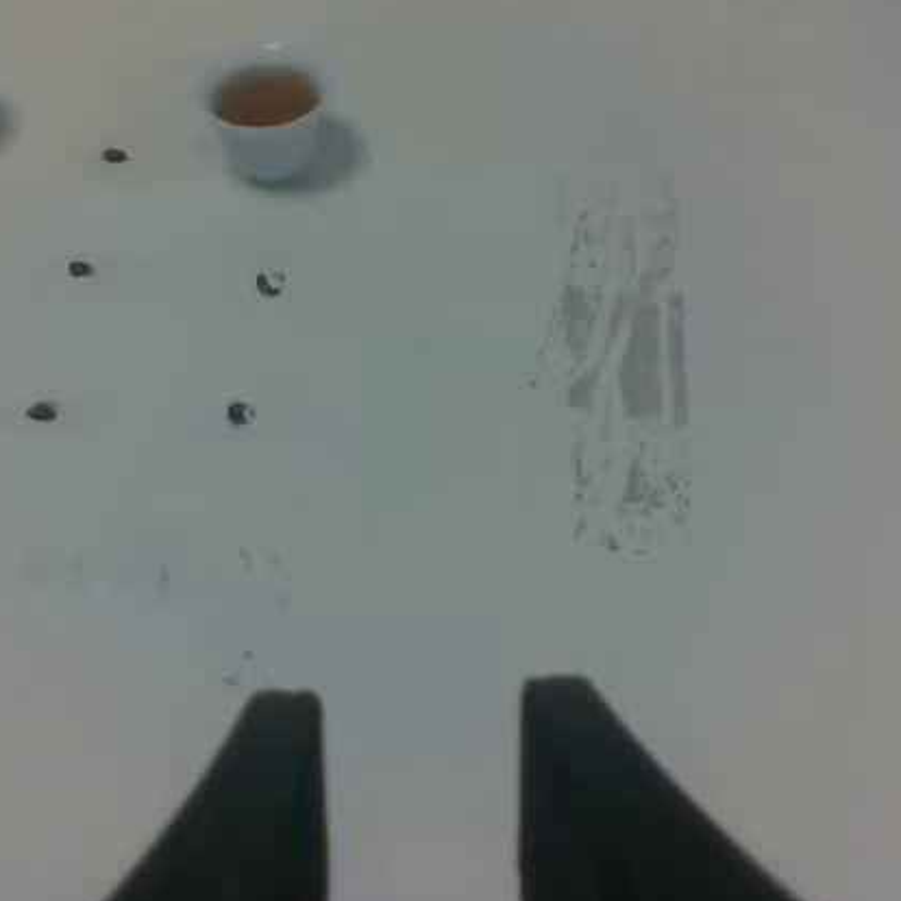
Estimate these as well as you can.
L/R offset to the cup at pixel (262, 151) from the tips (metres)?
Left 0.042 m
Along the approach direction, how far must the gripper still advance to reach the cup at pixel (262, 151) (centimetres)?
44.1 cm
